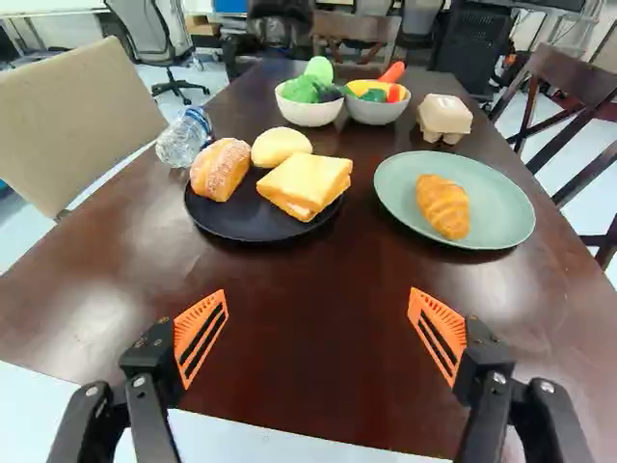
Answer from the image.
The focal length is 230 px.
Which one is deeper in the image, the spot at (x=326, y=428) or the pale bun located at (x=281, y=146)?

The pale bun located at (x=281, y=146)

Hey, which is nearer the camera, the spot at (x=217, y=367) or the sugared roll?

The spot at (x=217, y=367)

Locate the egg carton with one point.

(x=445, y=119)

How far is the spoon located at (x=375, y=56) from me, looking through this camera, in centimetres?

This image doesn't seem to have a spoon in it.

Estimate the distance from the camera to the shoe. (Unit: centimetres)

I can't see the shoe here.

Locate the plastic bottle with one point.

(x=182, y=138)

